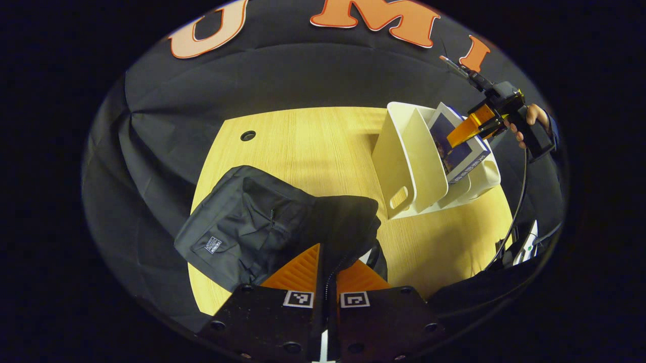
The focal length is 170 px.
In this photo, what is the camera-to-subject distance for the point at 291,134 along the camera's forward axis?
52.8 cm

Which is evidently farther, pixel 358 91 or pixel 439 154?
pixel 358 91

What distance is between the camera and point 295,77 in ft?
1.415

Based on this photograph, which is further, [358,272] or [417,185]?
[417,185]

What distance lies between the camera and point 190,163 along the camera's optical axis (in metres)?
0.678

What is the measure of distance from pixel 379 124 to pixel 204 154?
89.2 cm

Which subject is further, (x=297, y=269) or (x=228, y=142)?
(x=228, y=142)

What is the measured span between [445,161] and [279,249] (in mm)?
424

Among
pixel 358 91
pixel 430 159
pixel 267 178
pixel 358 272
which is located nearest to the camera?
pixel 358 272

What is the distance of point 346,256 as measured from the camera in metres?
0.109

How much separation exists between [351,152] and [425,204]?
272 millimetres

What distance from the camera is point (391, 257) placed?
0.319 m

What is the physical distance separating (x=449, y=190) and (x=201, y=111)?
0.949m

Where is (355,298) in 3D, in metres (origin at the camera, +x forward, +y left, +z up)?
(0.060, -0.016, -0.067)

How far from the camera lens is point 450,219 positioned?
0.360 meters

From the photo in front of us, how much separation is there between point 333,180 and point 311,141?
0.178m

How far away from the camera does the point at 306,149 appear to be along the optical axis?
48.8 cm

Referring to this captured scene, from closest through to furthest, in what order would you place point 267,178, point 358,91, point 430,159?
point 430,159 → point 267,178 → point 358,91

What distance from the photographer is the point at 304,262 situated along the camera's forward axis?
0.344 feet

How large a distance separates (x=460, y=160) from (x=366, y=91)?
442mm

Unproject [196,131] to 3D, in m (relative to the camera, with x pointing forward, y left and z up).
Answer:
(0.600, 0.637, 0.292)

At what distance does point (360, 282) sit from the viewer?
0.265 feet

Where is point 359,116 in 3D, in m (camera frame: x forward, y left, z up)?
(0.579, -0.141, 0.290)
